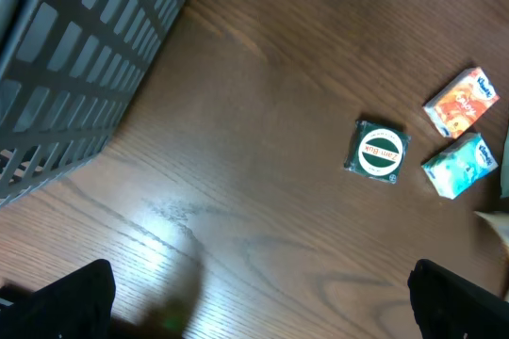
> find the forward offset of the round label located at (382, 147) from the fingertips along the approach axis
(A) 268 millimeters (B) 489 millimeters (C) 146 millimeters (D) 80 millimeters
A
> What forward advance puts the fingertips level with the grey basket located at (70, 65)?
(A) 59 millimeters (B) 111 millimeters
B
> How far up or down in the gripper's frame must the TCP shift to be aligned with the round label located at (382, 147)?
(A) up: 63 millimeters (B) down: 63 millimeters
B
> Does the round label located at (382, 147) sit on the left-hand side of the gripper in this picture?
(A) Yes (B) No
B
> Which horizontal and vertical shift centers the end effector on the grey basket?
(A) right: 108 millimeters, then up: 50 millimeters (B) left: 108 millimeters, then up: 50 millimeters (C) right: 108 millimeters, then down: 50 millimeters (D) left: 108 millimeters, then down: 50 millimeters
B
